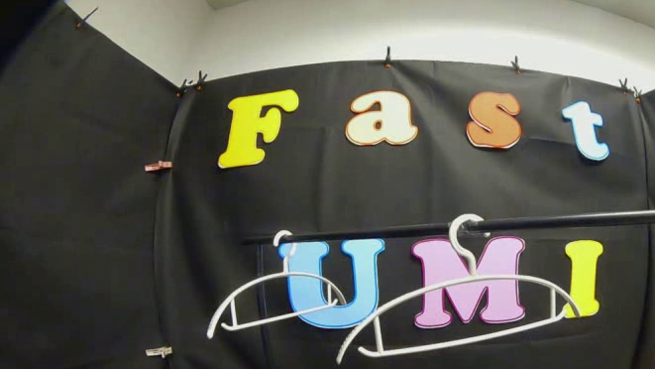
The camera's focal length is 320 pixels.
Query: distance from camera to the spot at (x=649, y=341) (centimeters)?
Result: roughly 55.2 centimeters
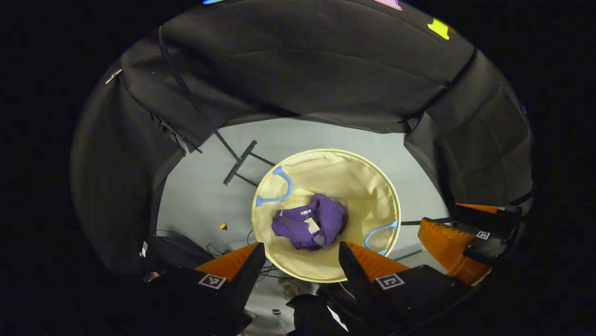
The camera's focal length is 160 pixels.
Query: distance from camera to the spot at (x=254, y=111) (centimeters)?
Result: roughly 78.7 centimeters
